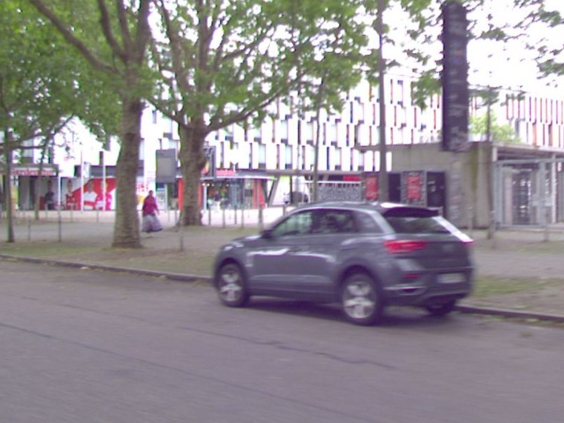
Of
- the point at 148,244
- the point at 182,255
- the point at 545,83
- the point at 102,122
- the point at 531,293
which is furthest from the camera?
the point at 102,122

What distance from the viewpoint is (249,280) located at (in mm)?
10740

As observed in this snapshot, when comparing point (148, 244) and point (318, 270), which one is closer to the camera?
point (318, 270)

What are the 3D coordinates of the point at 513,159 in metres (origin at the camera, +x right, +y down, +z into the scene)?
(9.70, -2.09, 29.90)

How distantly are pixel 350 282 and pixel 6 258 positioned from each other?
605 inches

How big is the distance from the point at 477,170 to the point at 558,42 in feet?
27.1

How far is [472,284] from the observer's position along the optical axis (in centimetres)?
935

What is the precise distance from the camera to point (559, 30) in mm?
21547

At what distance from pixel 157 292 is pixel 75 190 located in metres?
69.8

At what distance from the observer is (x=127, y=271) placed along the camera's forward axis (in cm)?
1718

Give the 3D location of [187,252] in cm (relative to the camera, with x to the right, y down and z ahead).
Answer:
(-247, 108, 2063)

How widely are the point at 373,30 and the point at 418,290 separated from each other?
20.1 metres

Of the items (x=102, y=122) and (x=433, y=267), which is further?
(x=102, y=122)

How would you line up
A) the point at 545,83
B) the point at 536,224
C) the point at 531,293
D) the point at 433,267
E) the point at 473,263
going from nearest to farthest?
1. the point at 433,267
2. the point at 473,263
3. the point at 531,293
4. the point at 545,83
5. the point at 536,224

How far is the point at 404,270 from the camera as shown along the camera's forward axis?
28.7ft

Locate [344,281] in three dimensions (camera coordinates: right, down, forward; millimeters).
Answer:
(814, 854, 9392)

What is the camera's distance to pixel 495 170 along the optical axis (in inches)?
1052

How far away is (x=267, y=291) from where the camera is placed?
10412mm

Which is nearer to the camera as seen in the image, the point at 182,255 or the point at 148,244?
the point at 182,255

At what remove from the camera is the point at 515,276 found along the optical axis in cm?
1296

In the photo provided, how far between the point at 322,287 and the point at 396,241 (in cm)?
131

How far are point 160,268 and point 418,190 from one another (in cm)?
1324

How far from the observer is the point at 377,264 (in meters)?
8.97
